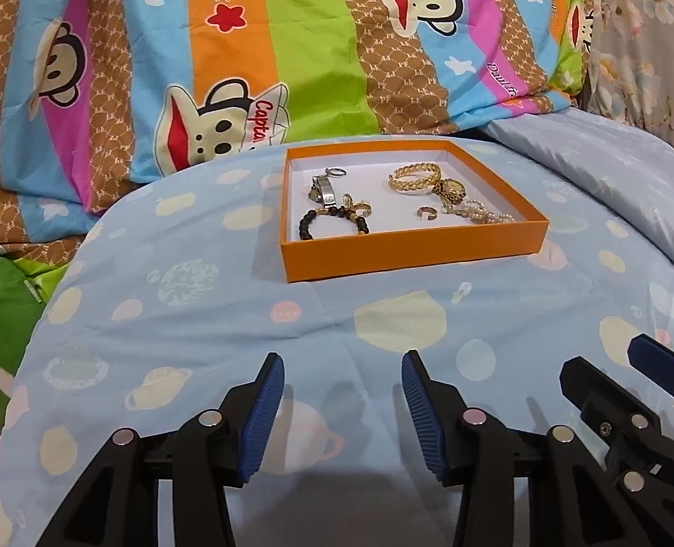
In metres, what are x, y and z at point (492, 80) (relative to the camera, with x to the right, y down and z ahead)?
(0.320, -0.403, 0.492)

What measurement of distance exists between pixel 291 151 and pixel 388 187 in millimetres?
124

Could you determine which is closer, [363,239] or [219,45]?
[363,239]

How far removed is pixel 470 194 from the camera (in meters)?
0.297

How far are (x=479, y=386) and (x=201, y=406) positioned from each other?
14.5cm

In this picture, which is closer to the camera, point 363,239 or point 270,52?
point 363,239

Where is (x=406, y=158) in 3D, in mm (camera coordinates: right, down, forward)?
(86, -145, 363)

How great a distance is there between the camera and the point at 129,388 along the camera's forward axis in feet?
0.476

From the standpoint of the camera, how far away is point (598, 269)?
19.8 cm

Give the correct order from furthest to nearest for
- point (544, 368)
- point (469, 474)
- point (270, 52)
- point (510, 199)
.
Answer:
point (270, 52)
point (510, 199)
point (544, 368)
point (469, 474)

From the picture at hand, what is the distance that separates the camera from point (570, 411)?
118 mm

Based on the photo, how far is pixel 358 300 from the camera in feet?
0.631

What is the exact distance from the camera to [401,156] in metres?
0.361

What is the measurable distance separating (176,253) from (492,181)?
30.7 centimetres

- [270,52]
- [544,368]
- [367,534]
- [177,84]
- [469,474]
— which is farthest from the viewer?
[270,52]

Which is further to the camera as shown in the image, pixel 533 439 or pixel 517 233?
pixel 517 233

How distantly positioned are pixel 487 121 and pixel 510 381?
48.2 centimetres

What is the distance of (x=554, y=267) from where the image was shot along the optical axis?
204mm

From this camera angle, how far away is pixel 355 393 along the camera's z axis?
0.475ft

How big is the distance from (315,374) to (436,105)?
1.554 feet

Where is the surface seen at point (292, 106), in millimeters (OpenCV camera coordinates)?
(-70, -259, 429)

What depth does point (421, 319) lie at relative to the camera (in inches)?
6.99

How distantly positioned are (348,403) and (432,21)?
674mm
